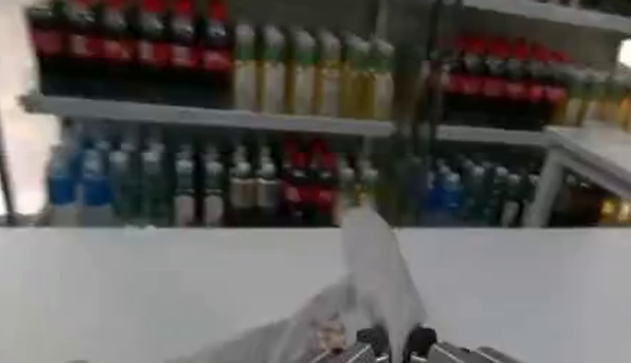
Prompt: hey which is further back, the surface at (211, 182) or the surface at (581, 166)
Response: surface at (211, 182)

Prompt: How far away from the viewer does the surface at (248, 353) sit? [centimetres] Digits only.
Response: 31.4

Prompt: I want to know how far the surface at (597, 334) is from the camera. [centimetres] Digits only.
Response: 40.6

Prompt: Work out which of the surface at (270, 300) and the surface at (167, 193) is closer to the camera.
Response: surface at (270, 300)

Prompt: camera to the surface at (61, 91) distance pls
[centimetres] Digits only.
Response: 116.0

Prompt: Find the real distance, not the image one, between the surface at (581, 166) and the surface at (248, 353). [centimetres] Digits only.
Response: 108.6

